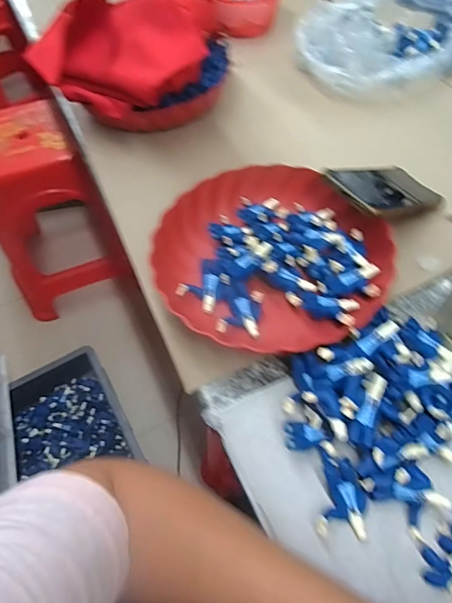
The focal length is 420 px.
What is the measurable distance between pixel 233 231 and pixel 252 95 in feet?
1.009

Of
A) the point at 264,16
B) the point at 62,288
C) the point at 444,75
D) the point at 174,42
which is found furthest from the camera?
the point at 62,288

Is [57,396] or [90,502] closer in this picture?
[90,502]

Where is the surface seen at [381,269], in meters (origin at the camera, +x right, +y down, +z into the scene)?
(0.160, -0.032, 0.423)

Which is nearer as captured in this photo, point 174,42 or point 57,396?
point 174,42

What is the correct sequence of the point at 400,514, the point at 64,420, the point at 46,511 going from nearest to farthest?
the point at 46,511
the point at 400,514
the point at 64,420

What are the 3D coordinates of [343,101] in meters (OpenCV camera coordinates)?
(0.193, -0.327, 0.675)

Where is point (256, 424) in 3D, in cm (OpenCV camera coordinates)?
(2.8, 10.9, 37.4)

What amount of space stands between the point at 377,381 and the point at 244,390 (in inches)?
4.72

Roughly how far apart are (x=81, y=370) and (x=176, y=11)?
90.5 centimetres

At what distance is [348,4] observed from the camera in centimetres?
64.2

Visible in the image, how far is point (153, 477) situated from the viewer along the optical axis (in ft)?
0.916

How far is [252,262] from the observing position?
16.95 inches

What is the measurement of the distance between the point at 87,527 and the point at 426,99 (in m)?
0.721

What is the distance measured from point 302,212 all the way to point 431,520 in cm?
33.0

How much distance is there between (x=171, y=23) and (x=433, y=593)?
636 mm

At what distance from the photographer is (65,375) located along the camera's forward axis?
114.8 cm

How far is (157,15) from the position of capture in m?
0.528

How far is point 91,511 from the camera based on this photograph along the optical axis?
24.0 centimetres

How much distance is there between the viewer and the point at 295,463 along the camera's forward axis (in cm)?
35.7

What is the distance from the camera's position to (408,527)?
0.322 m

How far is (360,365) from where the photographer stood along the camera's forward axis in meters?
0.334

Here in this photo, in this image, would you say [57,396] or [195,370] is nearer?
[195,370]
